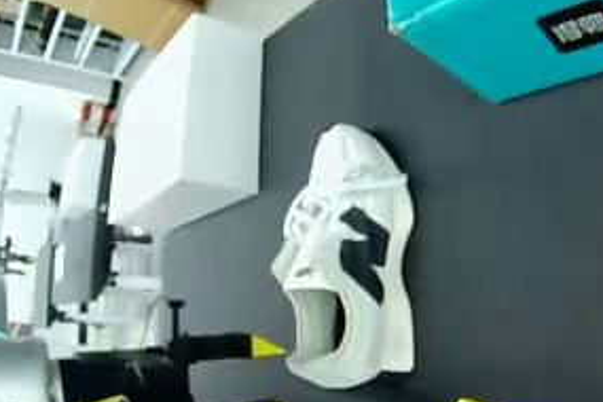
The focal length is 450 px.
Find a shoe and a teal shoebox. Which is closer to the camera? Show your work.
Shoe: at (350, 221), depth ≈ 43.3 cm
Teal shoebox: at (525, 13), depth ≈ 25.1 cm
Compare the depths: 25.1 < 43.3
Closer to the camera: teal shoebox
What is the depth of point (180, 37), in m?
0.702
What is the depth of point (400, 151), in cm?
48.3
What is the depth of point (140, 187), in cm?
76.1
